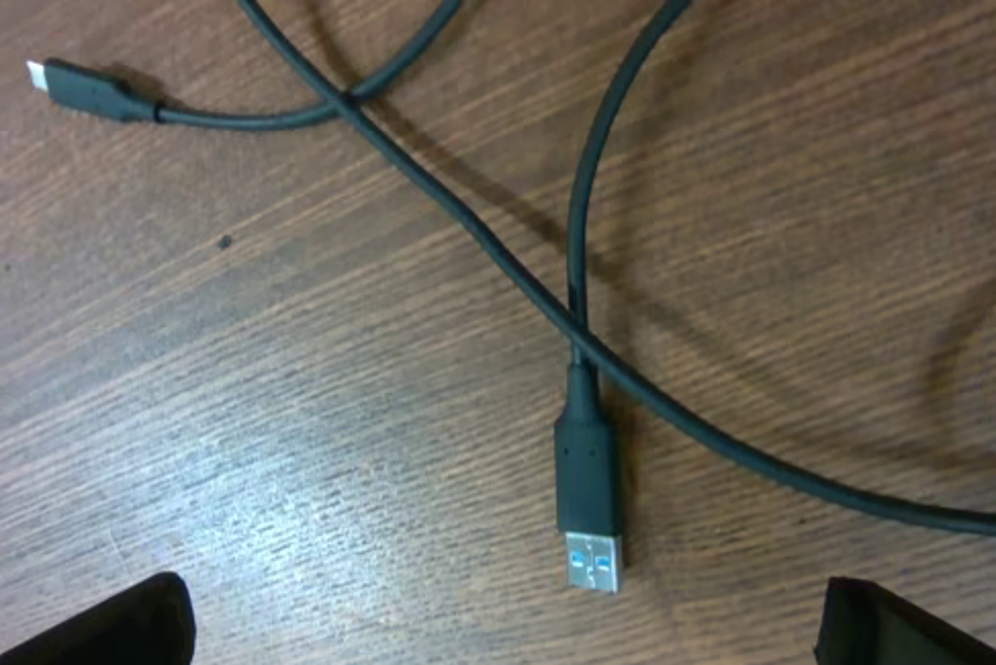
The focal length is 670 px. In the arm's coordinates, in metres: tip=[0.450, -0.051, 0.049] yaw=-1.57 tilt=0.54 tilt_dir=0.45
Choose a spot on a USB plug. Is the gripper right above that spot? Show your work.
USB plug: pixel (590, 514)
Where the gripper would land: (575, 539)
Offset right in the picture: about 0.003 m
Offset up in the picture: about 0.005 m
Picture right, in the arm's axes = (cos(yaw), sin(yaw)) = (cos(-1.57), sin(-1.57)) = (0.001, -1.000)
Picture up, in the arm's axes = (-sin(yaw), cos(yaw)) = (1.000, 0.001)
Move = offset right * picture right + offset up * picture up = 0.003 * (0.001, -1.000) + 0.005 * (1.000, 0.001) = (0.005, -0.003) m
Target = tip + move = (0.450, -0.051) + (0.005, -0.003) = (0.455, -0.054) m
Length of the move = sqrt(0.005^2 + (-0.003)^2) = 0.006 m
Lined up (within 0.02 m)? 0.006 < 0.02, so yes
